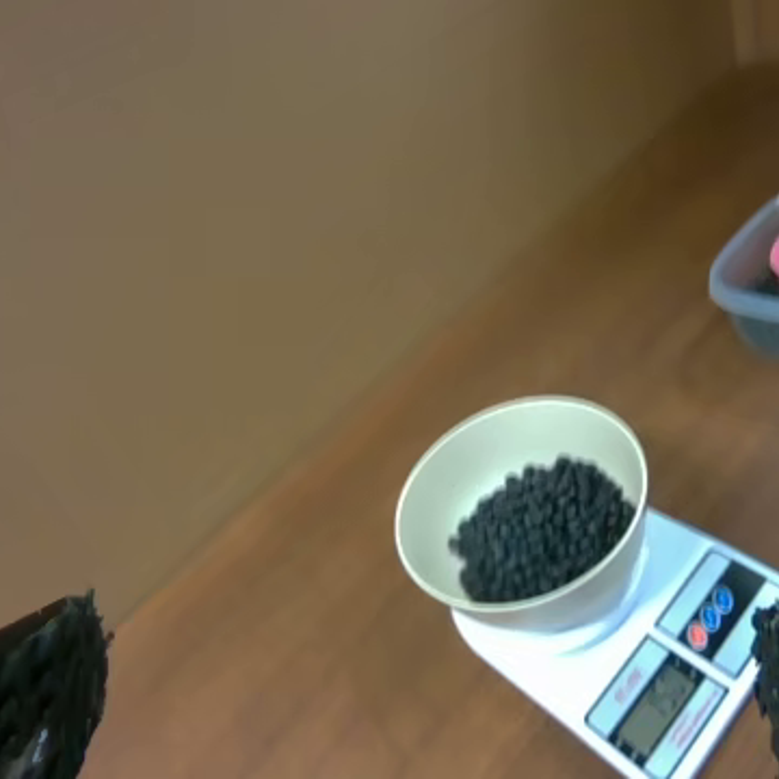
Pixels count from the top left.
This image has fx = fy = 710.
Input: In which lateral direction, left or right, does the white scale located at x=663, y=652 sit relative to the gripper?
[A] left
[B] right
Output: B
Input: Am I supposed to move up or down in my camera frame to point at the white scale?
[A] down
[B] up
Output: A
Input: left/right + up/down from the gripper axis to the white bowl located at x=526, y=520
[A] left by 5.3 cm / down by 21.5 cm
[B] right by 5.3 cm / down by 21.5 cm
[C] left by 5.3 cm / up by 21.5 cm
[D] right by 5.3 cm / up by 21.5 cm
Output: B
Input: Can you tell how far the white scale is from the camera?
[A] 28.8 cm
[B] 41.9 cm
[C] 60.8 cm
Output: B
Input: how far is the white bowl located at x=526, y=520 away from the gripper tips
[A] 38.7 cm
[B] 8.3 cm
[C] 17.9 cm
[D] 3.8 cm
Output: A
